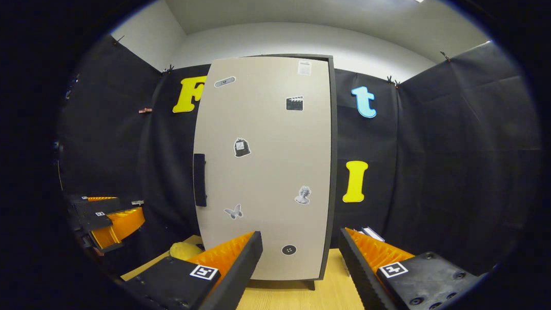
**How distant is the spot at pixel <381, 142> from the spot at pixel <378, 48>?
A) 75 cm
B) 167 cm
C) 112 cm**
C

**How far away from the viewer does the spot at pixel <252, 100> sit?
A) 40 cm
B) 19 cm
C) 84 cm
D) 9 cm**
A

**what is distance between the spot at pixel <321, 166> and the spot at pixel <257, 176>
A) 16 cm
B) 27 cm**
A

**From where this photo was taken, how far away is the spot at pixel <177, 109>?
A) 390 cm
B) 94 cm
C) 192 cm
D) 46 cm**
B

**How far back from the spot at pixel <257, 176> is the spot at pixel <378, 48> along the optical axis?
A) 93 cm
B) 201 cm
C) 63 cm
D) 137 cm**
C

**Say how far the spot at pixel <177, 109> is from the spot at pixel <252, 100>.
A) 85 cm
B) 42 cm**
A

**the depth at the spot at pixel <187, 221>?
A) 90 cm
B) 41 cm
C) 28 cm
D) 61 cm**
A

